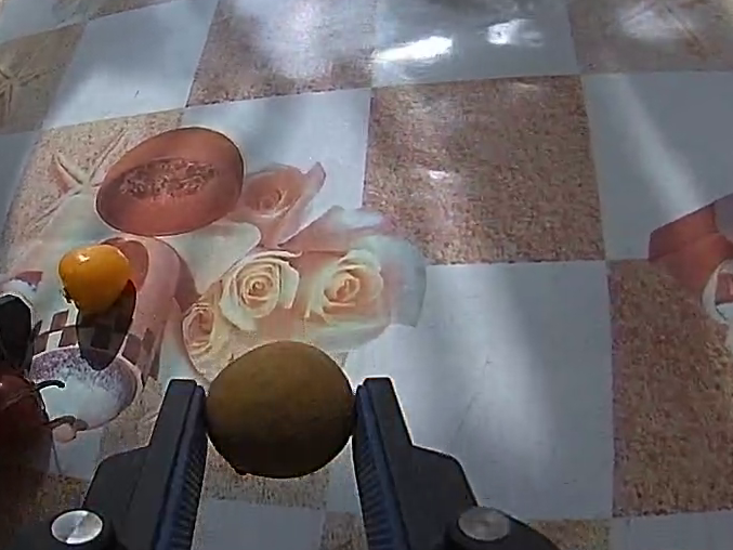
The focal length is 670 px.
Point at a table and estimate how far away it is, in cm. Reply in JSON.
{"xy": [510, 167], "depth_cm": 17.6}
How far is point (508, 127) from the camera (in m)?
0.183
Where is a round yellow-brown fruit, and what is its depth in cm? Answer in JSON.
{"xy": [283, 427], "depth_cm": 11.1}
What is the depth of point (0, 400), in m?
0.170
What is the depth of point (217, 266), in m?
0.191
